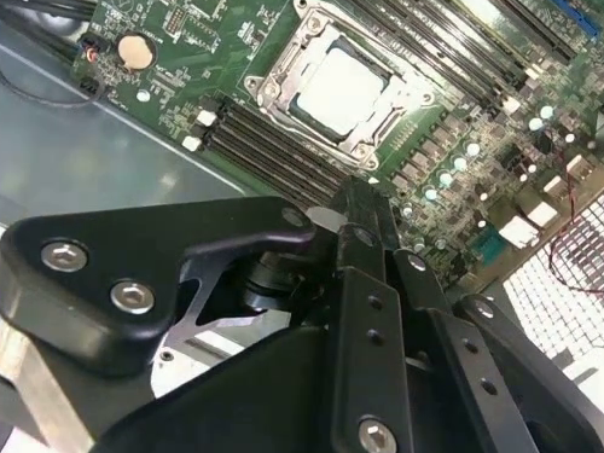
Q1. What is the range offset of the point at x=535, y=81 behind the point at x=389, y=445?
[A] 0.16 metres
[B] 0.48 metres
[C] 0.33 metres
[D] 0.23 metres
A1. [D] 0.23 metres

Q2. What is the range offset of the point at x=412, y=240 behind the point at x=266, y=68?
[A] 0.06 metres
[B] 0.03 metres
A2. [A] 0.06 metres

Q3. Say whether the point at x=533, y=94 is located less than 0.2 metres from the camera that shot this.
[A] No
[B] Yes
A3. [A] No

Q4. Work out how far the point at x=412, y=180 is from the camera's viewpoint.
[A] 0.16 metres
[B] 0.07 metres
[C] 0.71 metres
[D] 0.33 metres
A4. [D] 0.33 metres

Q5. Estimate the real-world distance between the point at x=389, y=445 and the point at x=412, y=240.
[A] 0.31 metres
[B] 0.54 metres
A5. [A] 0.31 metres

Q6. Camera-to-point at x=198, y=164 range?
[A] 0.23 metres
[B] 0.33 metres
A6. [B] 0.33 metres

